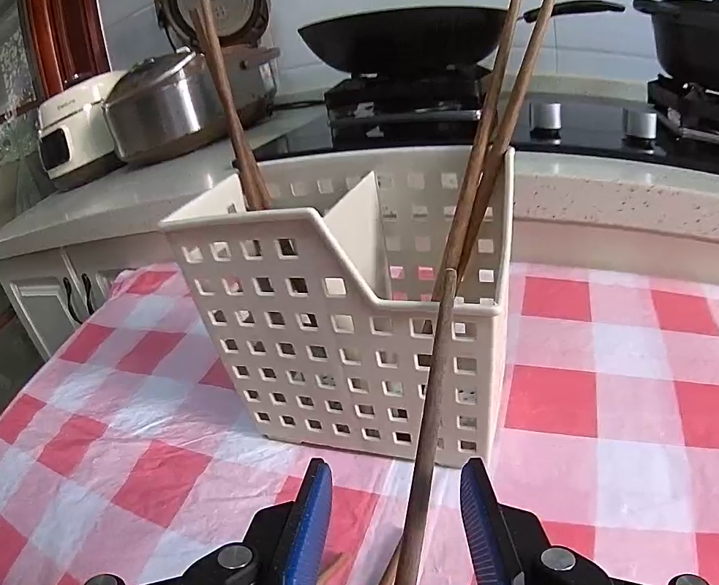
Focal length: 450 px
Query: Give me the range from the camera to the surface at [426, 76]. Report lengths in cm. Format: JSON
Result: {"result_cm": 54.8}
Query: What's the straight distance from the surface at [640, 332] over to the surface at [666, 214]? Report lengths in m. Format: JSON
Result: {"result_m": 0.101}
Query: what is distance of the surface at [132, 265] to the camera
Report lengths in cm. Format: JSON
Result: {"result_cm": 58.8}
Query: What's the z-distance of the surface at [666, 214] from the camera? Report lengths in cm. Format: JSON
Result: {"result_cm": 29.7}
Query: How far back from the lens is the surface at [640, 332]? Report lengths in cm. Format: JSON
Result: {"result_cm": 28.8}
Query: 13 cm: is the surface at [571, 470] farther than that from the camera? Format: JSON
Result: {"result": true}
